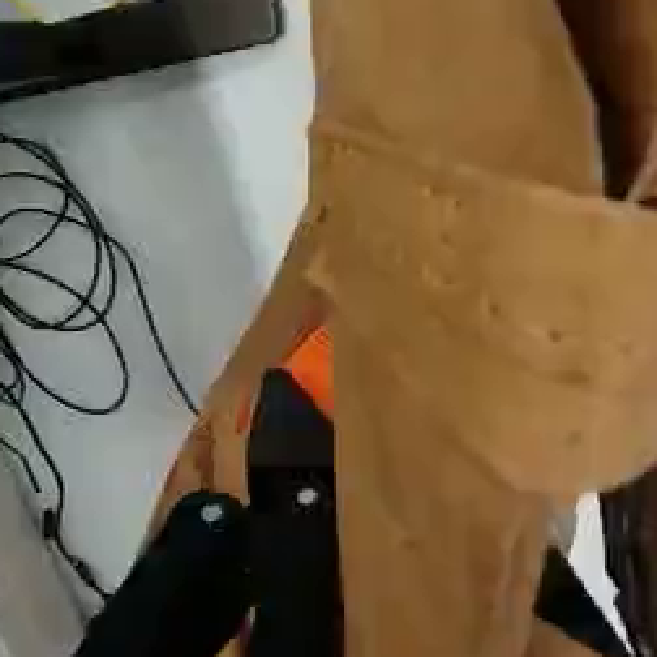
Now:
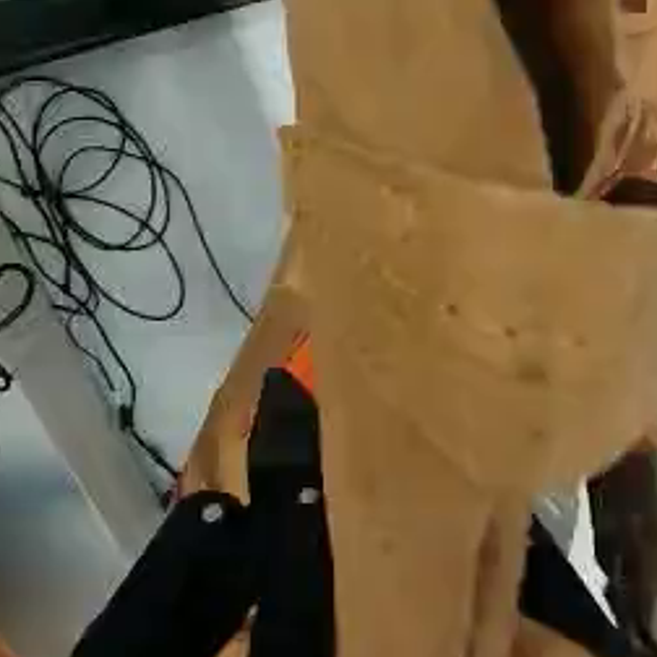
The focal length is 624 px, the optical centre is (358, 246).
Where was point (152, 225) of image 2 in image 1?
[94, 303]
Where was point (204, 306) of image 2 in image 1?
[150, 401]
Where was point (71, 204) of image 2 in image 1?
[1, 273]
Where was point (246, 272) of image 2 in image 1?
[199, 366]
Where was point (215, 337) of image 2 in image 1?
[160, 437]
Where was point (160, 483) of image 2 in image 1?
[87, 604]
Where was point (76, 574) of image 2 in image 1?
out of view
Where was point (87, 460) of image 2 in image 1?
out of view
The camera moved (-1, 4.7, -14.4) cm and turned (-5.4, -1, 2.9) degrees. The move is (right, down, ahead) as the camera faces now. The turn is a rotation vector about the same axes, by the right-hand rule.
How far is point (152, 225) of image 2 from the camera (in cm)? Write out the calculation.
In image 1: (94, 303)
Lens distortion: small
With the camera's turn undone = (94, 303) rotated by (5.4, 1, -2.9) degrees = (110, 257)
Parallax in x = 110 - 152 = -42 px
Pixels from centre = 110 - 358 = -248 px
Depth = (focal length * move right - pixels from centre * move ahead) / parallax = (624 * (-1) - (-248) * (-14.4)) / (-42) = (-624 - 3571.2) / (-42) = -4195.2 / (-42) = 99.9 cm
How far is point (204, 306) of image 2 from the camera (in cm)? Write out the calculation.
In image 1: (150, 401)
Lens distortion: small
With the camera's turn undone = (150, 401) rotated by (5.4, 1, -2.9) degrees = (172, 349)
Parallax in y = 349 - 306 = 43 px
Pixels from centre = 349 - 246 = 103 px
Depth = (focal length * move down - pixels from centre * move ahead) / parallax = (624 * 4.7 - 103 * (-14.4)) / 43 = (2932.8 - (-1483.2)) / 43 = 4416 / 43 = 102.7 cm
